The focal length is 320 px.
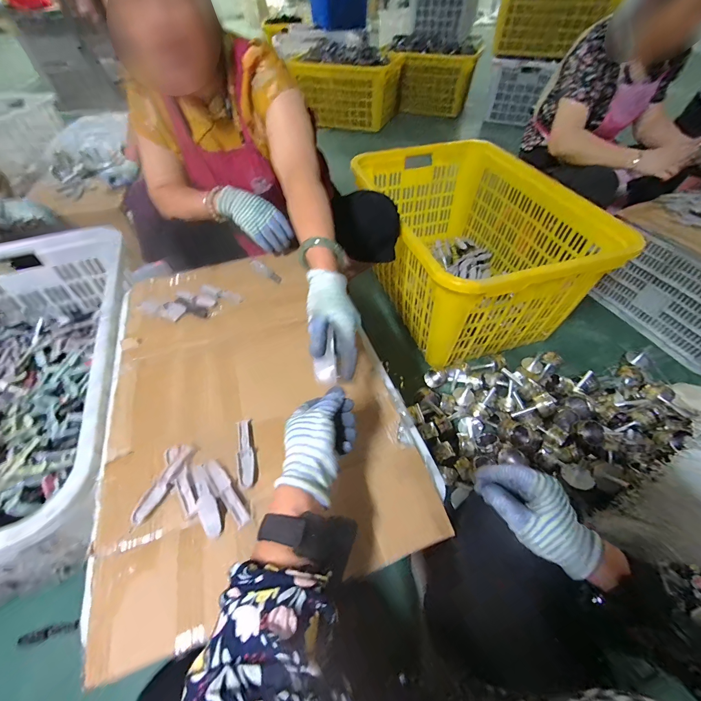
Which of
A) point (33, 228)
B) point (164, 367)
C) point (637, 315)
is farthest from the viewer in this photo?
point (637, 315)

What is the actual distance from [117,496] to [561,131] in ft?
5.464

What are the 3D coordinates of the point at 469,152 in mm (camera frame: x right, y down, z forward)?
(488, -810, 1313)

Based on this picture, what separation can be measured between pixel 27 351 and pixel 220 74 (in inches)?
35.69

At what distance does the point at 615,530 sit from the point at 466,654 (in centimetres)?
37.6

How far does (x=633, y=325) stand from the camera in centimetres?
129.5

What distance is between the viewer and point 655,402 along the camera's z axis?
34.99 inches

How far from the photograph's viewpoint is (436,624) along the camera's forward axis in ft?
1.886

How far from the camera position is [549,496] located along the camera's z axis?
351 millimetres

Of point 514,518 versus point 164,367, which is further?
point 164,367

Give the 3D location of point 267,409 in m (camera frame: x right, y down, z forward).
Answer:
(-0.132, 0.094, 0.509)

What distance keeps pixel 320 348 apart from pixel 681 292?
4.690 ft

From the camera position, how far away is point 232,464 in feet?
1.489

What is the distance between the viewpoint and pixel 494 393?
93.0 centimetres

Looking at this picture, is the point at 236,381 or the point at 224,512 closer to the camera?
the point at 224,512

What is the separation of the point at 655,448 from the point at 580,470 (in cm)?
16.5

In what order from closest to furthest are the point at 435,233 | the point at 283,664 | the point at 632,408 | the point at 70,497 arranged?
the point at 283,664 → the point at 70,497 → the point at 632,408 → the point at 435,233

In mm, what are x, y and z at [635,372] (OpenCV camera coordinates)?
(912, 70, 1025)

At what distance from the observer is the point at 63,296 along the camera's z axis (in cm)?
96.4

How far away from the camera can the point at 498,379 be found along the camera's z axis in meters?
1.004

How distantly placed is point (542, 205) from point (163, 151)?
3.864 ft

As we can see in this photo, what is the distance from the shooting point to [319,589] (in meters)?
0.269

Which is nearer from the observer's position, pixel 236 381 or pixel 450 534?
pixel 450 534
